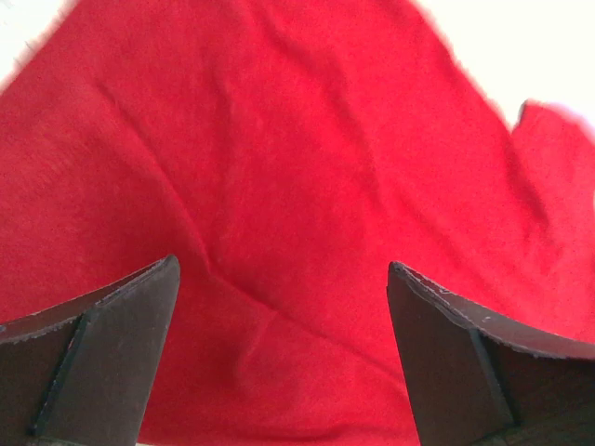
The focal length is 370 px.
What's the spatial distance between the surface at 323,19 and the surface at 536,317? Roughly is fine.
distance from the surface at 323,19 to the surface at 536,317 is roughly 15 inches
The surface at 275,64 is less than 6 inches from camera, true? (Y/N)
N
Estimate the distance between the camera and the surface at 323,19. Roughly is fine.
From the lens, the surface at 323,19 is about 10 inches away.
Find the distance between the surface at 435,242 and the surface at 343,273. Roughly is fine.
The actual distance between the surface at 435,242 and the surface at 343,273 is close to 4 inches.
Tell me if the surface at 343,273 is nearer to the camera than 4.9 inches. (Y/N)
N
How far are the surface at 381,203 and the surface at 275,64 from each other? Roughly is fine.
Straight-line distance, the surface at 381,203 to the surface at 275,64: 5 inches.
